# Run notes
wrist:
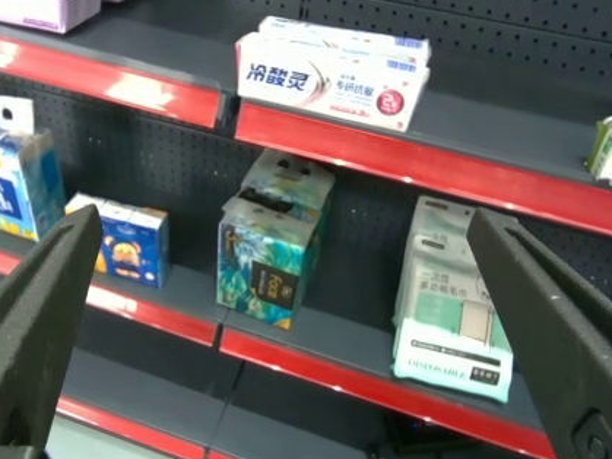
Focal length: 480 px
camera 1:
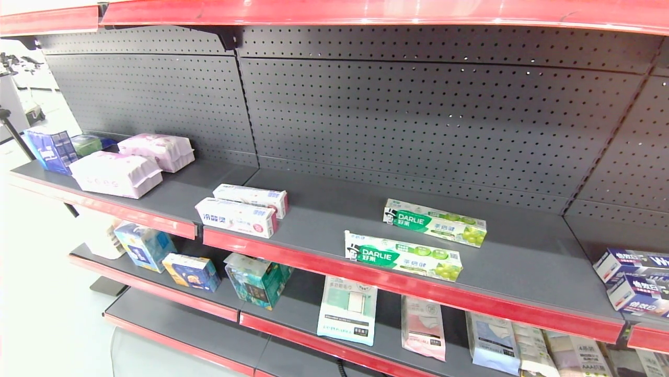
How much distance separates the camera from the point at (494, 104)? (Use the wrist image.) Approximately 612 millimeters
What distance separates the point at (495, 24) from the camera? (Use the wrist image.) Approximately 692 millimeters
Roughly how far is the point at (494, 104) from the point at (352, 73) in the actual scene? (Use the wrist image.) Approximately 213 millimeters
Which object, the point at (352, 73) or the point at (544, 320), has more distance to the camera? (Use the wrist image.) The point at (352, 73)
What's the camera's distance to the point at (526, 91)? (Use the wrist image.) Approximately 658 millimeters
